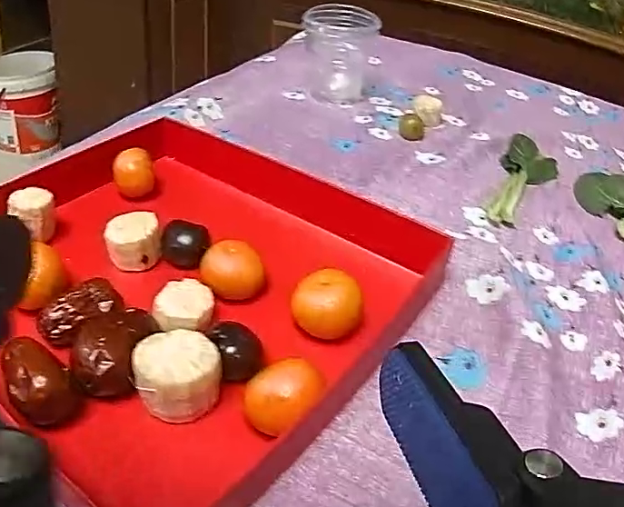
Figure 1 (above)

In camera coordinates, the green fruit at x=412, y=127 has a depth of 48.9cm.
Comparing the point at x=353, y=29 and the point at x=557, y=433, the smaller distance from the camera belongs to the point at x=557, y=433.
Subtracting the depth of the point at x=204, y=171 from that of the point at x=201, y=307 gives -13.1cm.
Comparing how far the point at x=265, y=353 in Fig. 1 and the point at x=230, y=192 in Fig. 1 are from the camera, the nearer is the point at x=265, y=353 in Fig. 1.
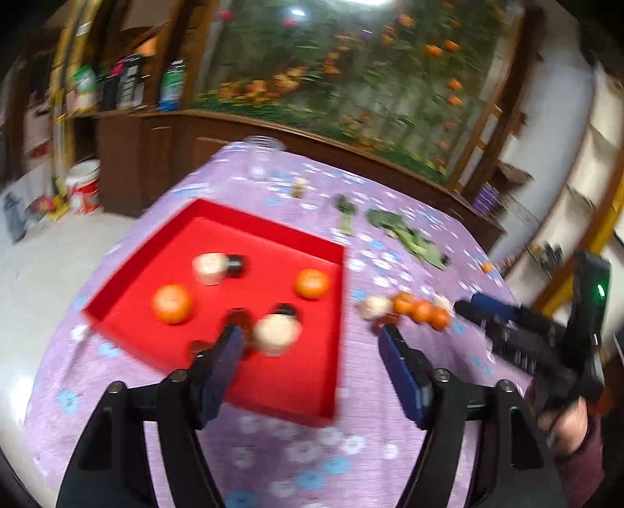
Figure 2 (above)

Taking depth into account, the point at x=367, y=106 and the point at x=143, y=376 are 153.0cm apart.
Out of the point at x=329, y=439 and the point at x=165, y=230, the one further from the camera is the point at x=165, y=230.
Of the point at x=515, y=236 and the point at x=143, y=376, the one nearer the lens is the point at x=143, y=376.
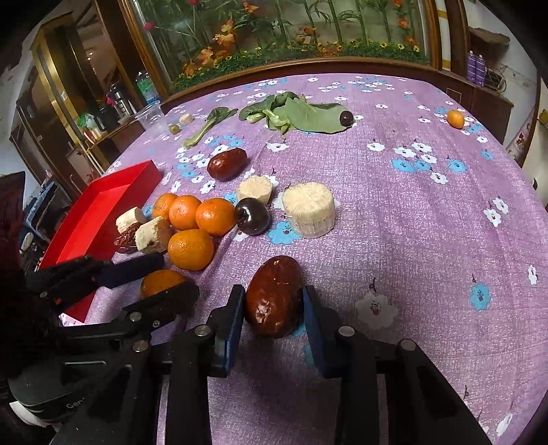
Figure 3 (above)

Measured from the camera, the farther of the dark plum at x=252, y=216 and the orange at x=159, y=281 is the dark plum.
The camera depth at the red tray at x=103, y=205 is 29.7cm.
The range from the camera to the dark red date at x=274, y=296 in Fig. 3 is 10.5cm.
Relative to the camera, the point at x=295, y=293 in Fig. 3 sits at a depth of 11.1cm.
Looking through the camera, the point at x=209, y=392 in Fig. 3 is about 10.1cm away.
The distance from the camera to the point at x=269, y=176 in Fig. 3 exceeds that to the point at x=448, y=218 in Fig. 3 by 7.7cm.
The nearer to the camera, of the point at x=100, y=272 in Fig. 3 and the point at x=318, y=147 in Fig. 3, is the point at x=100, y=272 in Fig. 3.
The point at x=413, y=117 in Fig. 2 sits 121.0cm from the camera.
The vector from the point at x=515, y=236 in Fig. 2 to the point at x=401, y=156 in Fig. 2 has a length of 109.9cm.
